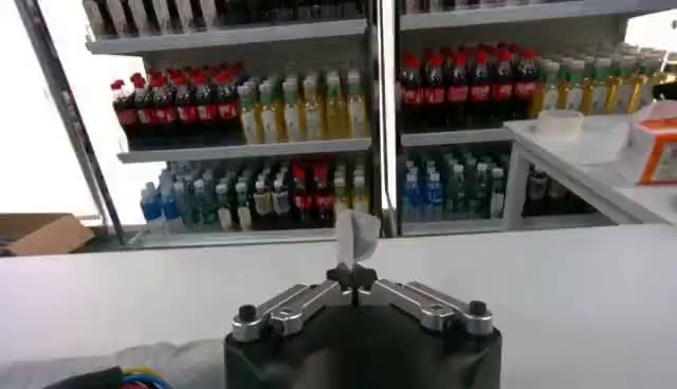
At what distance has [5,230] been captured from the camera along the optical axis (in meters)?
2.02

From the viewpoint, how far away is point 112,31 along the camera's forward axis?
1.11 metres

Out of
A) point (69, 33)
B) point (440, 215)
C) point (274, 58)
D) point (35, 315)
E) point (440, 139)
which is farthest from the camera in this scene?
point (69, 33)

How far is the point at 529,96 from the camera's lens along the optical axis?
1.11 meters

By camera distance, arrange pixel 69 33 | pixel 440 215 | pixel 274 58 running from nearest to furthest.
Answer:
pixel 440 215 < pixel 274 58 < pixel 69 33

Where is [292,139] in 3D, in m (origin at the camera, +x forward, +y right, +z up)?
(1.186, -0.170, 0.209)

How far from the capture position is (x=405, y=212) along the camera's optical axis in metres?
1.25

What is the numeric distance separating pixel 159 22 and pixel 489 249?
1179mm

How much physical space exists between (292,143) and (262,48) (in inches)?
19.14

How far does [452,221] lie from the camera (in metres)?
1.26

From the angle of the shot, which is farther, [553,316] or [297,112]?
[297,112]

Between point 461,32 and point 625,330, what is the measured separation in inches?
49.97

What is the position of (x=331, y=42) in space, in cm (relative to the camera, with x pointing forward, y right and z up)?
(138.4, -4.4, 62.6)

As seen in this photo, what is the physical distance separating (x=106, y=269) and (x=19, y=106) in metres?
2.08

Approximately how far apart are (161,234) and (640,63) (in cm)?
171.7

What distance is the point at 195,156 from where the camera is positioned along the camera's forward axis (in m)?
1.19

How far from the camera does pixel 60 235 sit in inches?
70.69

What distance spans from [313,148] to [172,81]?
0.53m

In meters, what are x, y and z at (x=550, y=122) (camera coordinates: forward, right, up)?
(0.858, 0.513, 0.194)

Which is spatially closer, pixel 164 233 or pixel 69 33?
pixel 164 233

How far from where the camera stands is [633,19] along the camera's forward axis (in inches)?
50.73

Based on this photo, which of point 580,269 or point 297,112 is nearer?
point 580,269

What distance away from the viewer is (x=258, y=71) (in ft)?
4.63
